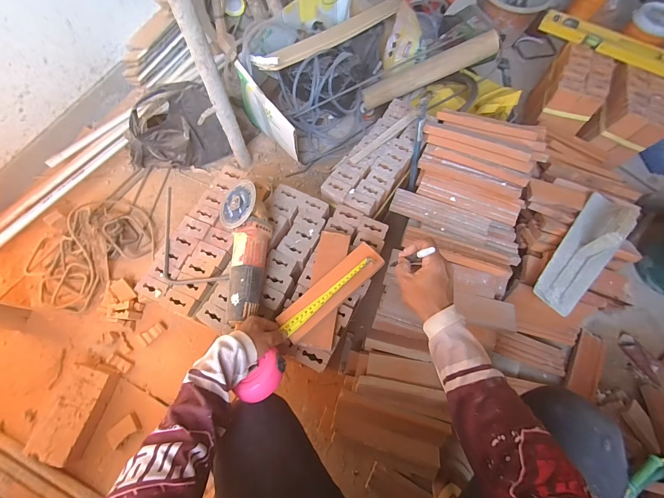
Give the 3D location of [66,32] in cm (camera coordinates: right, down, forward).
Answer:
(-78.0, -63.6, 86.7)

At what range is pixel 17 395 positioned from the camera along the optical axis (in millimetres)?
723

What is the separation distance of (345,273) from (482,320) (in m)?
0.303

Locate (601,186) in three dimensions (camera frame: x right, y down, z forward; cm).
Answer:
(67.3, -15.5, 73.5)

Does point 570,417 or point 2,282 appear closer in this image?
point 570,417

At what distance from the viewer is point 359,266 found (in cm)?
56.4

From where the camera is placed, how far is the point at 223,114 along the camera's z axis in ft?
2.584

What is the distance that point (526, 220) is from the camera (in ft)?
2.472

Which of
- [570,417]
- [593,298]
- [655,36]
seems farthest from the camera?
[655,36]

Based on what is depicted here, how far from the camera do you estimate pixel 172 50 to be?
104.5cm

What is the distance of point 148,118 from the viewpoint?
0.903 m

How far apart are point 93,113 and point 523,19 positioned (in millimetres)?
1610

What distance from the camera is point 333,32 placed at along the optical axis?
3.124ft

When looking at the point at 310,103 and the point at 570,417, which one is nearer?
the point at 570,417

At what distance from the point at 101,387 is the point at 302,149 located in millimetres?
861

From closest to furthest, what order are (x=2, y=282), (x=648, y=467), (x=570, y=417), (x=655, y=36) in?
(x=570, y=417), (x=648, y=467), (x=2, y=282), (x=655, y=36)

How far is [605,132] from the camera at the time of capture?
83.3cm

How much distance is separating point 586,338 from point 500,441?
64.8 cm

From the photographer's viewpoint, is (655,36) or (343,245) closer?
(343,245)

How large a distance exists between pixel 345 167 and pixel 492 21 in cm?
95.4

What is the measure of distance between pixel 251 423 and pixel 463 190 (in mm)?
657

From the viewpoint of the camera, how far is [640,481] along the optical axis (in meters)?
0.487

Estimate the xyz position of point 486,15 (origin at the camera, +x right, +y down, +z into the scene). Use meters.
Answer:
(0.577, -0.872, 1.101)
